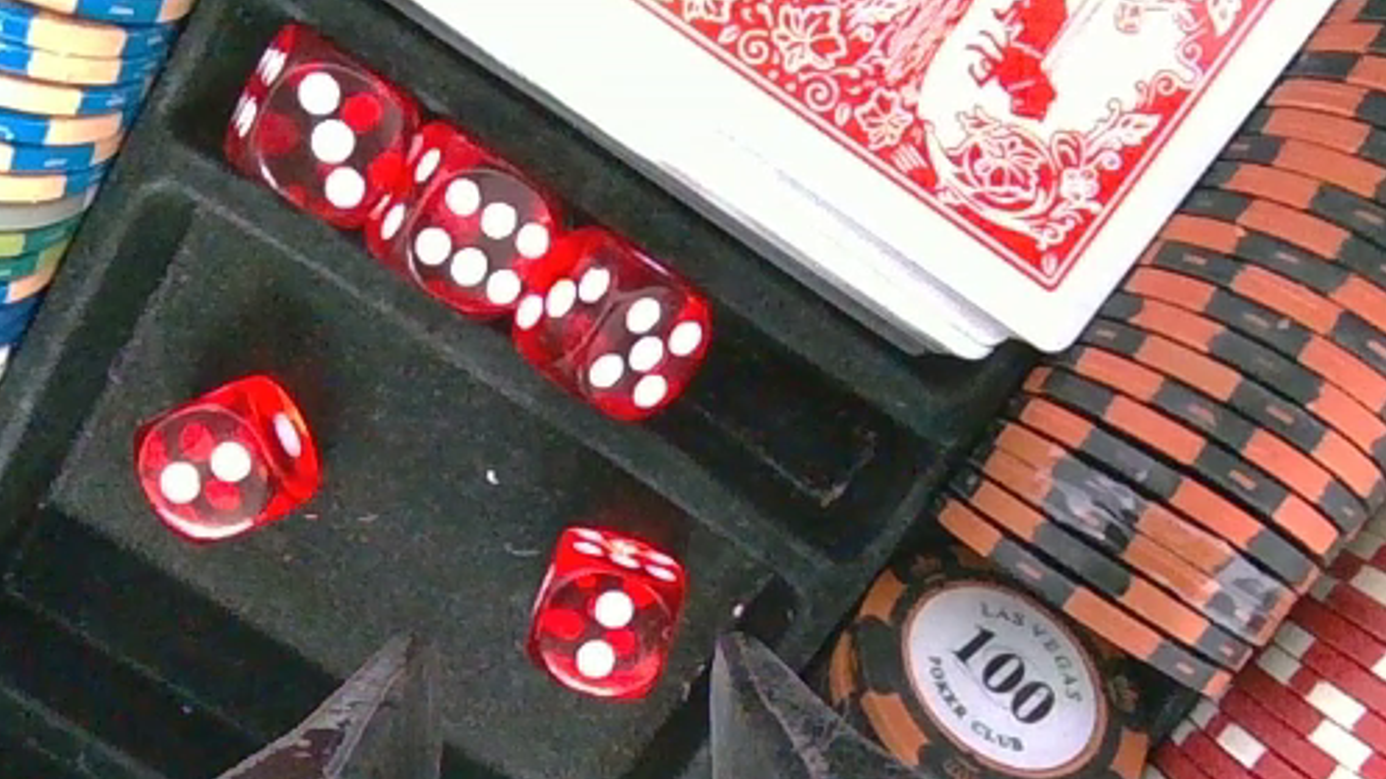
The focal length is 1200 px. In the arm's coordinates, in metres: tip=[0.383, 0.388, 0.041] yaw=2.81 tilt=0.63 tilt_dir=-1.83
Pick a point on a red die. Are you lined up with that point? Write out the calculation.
Red die: at (229, 471)
Spot straight below the gripper: (578, 637)
Gap right in the image: about -0.044 m
Gap up in the image: about 0.022 m
Image right, in the arm's axes = (cos(yaw), sin(yaw)) = (cos(2.81), sin(2.81)) = (-0.946, 0.326)
Image up, in the arm's axes = (-sin(yaw), cos(yaw)) = (-0.326, -0.946)
Move = gap right * image right + gap up * image up = -0.044 * (-0.946, 0.326) + 0.022 * (-0.326, -0.946) = (0.034, -0.035) m
New position = tip + move = (0.383, 0.388) + (0.034, -0.035) = (0.417, 0.353) m
Distance to move = sqrt(0.034^2 + (-0.035)^2) = 0.049 m
Lined up (within 0.02 m)? 0.049 >= 0.02, so no
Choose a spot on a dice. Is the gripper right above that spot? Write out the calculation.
Dice: at (321, 129)
Spot straight below the gripper: (578, 637)
Gap right in the image: about -0.029 m
Gap up in the image: about 0.063 m
Image right, in the arm's axes = (cos(yaw), sin(yaw)) = (cos(2.81), sin(2.81)) = (-0.946, 0.326)
Image up, in the arm's axes = (-sin(yaw), cos(yaw)) = (-0.326, -0.946)
Move = gap right * image right + gap up * image up = -0.029 * (-0.946, 0.326) + 0.063 * (-0.326, -0.946) = (0.007, -0.069) m
New position = tip + move = (0.383, 0.388) + (0.007, -0.069) = (0.390, 0.319) m
Distance to move = sqrt(0.007^2 + (-0.069)^2) = 0.069 m
Lined up (within 0.02 m)? 0.069 >= 0.02, so no
